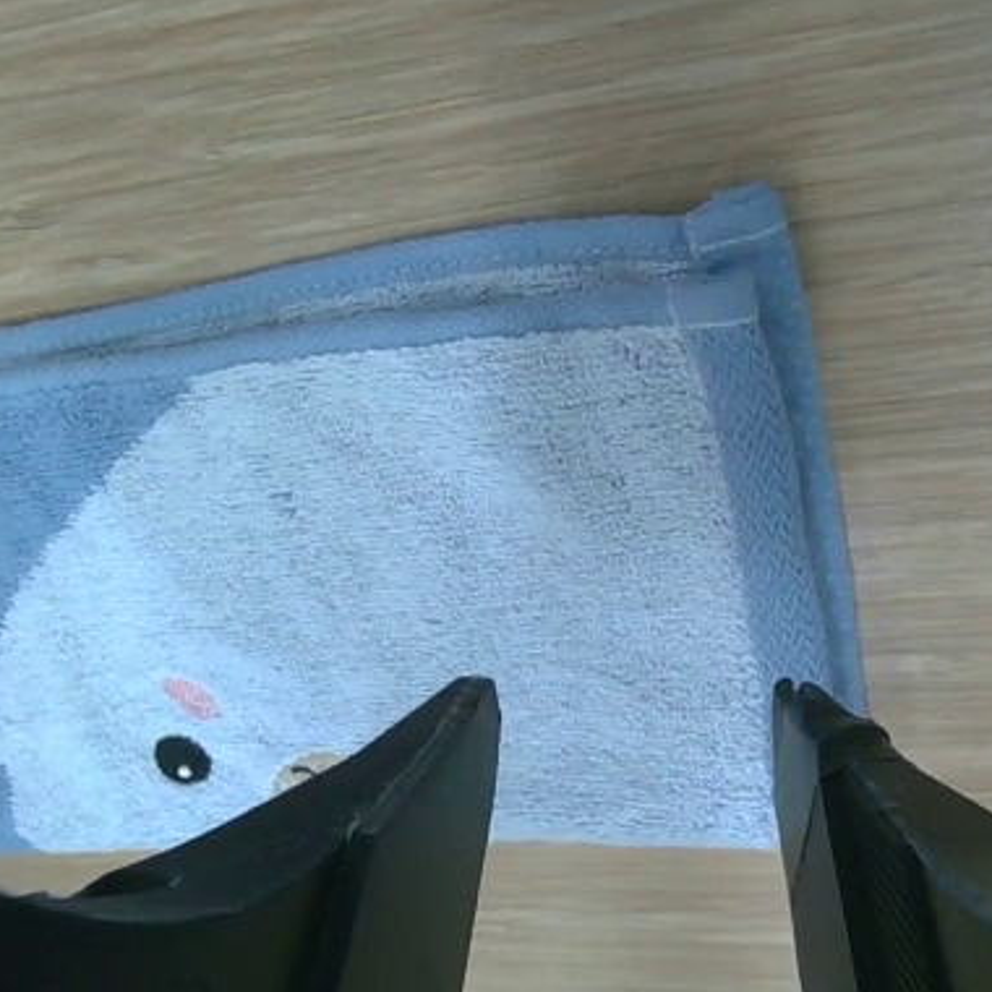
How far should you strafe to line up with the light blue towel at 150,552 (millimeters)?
Left 106 millimeters.

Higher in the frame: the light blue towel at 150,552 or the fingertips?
The light blue towel at 150,552.

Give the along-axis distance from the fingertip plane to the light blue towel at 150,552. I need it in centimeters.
Around 6.3 centimeters.

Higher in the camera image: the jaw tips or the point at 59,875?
The jaw tips.

